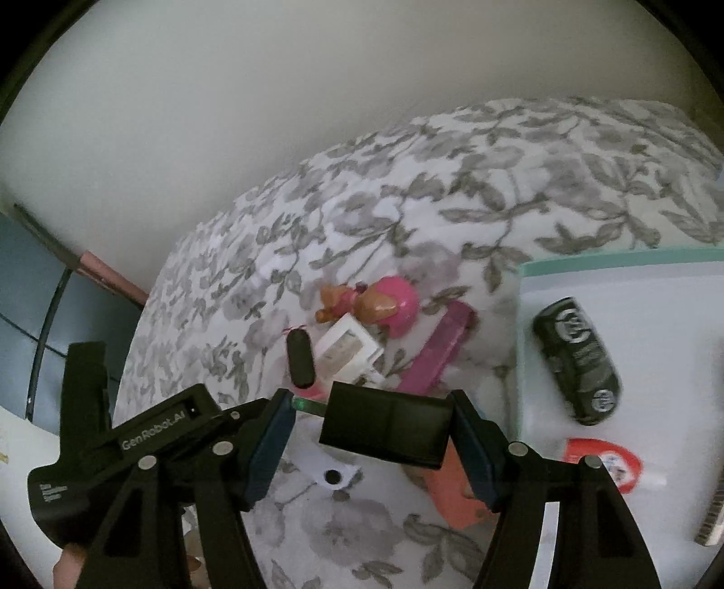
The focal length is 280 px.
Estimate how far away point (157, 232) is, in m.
0.697
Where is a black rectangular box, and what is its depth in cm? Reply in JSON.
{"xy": [387, 428], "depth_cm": 9.4}
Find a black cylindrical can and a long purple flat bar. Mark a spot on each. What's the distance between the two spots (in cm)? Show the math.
Black cylindrical can: at (577, 360), depth ≈ 10.6 cm
Long purple flat bar: at (437, 354), depth ≈ 16.8 cm
Gap in the image plane ≈ 5.8 cm
Depth gap = 16.8 − 10.6 = 6.2 cm
Straight-line distance = √(gap in the image plane² + depth gap²) = √(5.8² + 6.2²) = 8.5 cm
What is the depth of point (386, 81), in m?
0.299
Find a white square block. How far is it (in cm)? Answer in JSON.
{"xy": [346, 351], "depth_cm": 18.1}
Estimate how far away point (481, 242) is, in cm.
19.2
